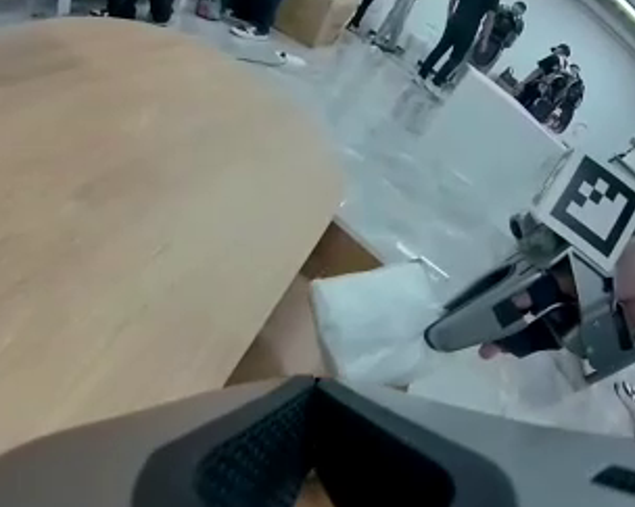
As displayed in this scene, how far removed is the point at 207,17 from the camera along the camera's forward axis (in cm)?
180.6

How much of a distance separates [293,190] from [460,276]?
1.109 metres

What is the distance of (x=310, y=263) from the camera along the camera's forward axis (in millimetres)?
409

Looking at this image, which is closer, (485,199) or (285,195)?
(285,195)

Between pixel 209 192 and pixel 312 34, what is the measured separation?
2.685m

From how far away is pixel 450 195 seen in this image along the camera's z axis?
1.665m

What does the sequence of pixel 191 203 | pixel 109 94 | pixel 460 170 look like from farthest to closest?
pixel 460 170 > pixel 109 94 > pixel 191 203

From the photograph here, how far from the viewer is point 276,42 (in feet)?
6.701

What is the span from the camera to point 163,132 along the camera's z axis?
0.897 feet

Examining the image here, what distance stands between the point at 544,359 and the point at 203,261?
4.786 ft

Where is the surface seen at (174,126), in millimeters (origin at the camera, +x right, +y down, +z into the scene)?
(-144, -127, 285)

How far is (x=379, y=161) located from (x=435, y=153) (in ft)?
2.308

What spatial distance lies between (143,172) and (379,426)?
25.0 centimetres

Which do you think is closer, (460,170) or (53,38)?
(53,38)

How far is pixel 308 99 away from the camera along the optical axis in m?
1.613

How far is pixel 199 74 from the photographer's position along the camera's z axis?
1.215 feet

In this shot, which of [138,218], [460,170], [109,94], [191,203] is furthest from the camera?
[460,170]

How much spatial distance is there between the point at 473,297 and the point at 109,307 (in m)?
0.270

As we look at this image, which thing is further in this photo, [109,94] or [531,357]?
[531,357]

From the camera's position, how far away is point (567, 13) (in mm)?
3233

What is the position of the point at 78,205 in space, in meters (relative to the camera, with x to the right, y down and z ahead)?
(-0.169, -0.032, 0.190)

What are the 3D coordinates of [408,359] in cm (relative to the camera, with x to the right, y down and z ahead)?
(7.1, 8.4, 23.8)

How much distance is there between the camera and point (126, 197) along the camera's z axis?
213 mm
